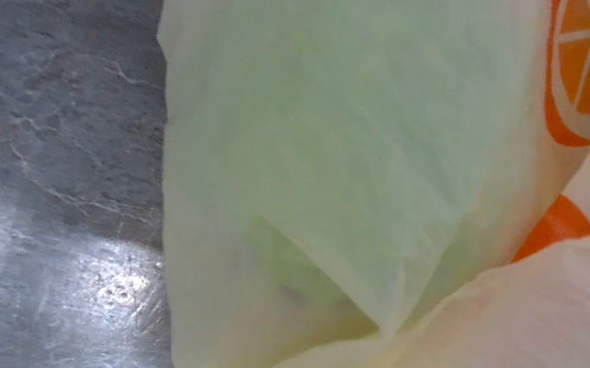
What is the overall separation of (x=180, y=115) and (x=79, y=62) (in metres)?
0.023

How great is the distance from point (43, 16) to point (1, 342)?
0.078m

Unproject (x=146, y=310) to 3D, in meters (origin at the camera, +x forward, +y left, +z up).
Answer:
(0.136, 0.042, -0.035)

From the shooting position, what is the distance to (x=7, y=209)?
117mm

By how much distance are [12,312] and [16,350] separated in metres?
0.011

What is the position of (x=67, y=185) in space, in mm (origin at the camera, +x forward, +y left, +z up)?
(119, 54, -1)

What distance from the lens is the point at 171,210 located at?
0.420 feet

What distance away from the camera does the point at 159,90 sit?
0.118 m

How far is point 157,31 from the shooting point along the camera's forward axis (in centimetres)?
11.4

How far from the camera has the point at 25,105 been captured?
0.111m

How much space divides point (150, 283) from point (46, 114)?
4.8 cm

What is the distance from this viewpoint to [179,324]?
0.138m

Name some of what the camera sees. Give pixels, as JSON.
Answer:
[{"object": "green fruit", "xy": [293, 265]}]

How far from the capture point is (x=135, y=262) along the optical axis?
13.0cm

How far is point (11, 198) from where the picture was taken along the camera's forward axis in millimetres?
117
